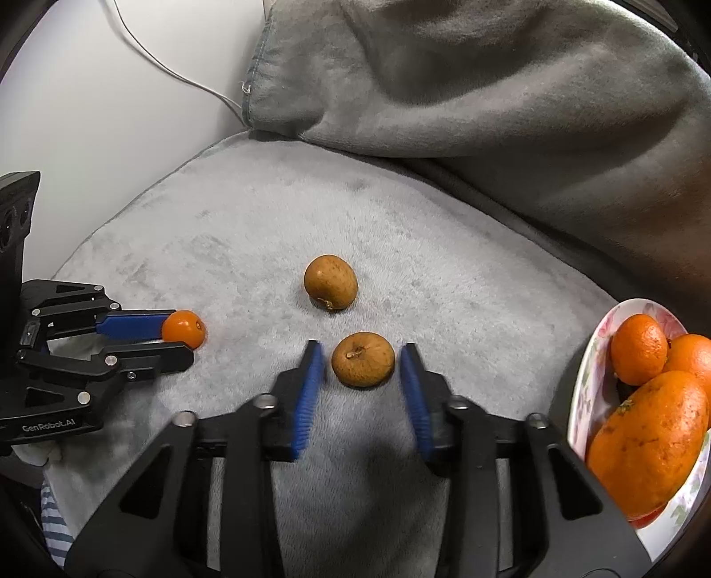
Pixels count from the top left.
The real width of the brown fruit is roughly 3 centimeters.
